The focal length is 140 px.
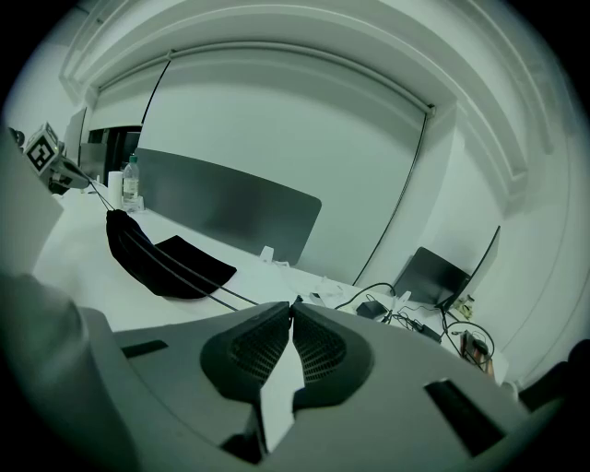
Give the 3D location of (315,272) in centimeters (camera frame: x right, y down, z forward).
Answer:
(12.3, 21.9, 78.5)

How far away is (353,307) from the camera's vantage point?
35.7 centimetres

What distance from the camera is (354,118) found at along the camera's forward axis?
523 mm

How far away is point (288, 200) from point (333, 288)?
0.304 m

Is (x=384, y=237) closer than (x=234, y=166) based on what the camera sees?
No

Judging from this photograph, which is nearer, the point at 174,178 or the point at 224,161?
the point at 174,178

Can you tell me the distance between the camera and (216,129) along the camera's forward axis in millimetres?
560

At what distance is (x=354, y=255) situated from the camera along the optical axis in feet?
2.434

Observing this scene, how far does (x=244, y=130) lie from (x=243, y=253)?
582 mm

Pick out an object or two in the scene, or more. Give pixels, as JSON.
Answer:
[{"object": "bag", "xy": [161, 259]}]

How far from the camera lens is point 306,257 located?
2.486 feet

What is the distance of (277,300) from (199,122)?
0.930 metres

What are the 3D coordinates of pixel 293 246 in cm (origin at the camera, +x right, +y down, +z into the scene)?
(-0.3, 3.9, 44.4)

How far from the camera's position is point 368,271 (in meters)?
0.737

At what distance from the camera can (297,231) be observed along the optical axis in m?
0.426

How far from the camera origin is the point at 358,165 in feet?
1.953

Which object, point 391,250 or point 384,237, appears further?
point 384,237

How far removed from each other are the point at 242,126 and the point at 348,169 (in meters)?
0.551
